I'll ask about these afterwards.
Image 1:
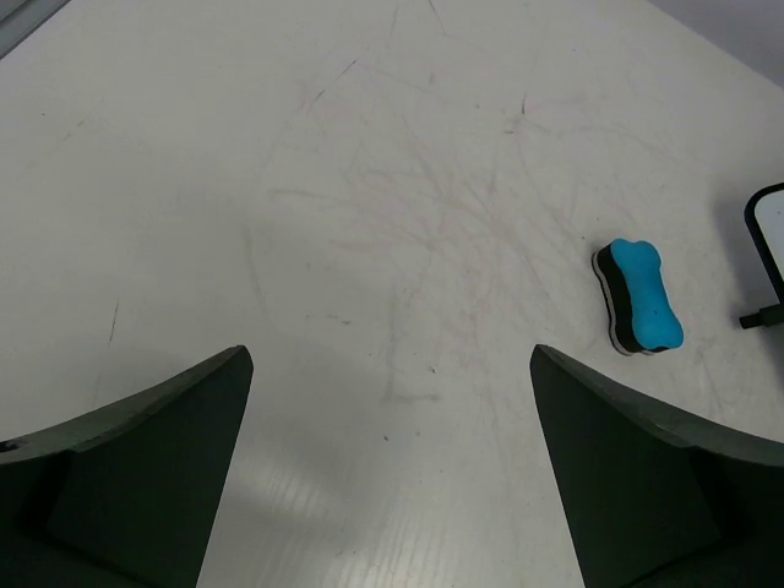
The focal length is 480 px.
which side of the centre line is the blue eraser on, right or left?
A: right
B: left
A: right
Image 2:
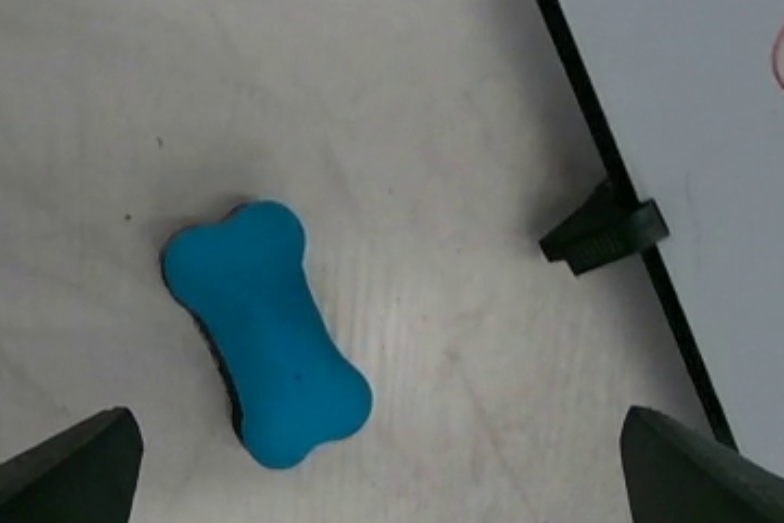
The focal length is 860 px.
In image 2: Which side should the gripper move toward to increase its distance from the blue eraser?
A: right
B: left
A: right
